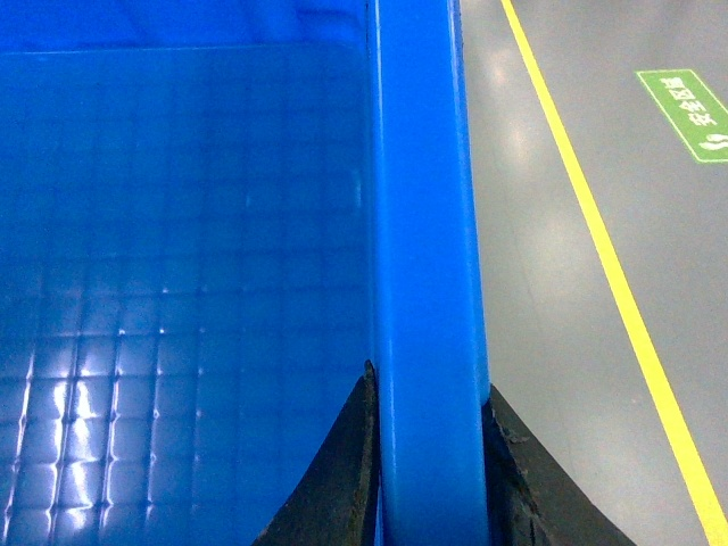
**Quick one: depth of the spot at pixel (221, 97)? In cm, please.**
Somewhere near 26.0 cm.

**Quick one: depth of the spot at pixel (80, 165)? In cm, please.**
Somewhere near 25.3 cm.

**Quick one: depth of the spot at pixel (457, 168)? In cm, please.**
Somewhere near 7.9 cm.

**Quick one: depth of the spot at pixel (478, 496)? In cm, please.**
Somewhere near 7.0 cm.

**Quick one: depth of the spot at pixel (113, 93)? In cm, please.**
Somewhere near 26.0 cm.

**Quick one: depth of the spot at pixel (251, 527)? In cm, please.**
Somewhere near 20.9 cm.

